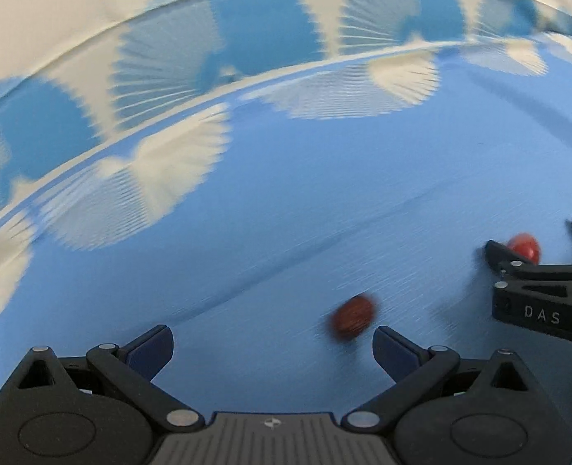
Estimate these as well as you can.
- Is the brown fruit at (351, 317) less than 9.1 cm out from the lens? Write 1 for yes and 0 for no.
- 0
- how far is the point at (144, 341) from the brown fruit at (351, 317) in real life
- 11.5 cm.
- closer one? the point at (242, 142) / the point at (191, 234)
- The point at (191, 234).
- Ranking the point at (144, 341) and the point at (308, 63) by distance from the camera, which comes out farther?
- The point at (308, 63).
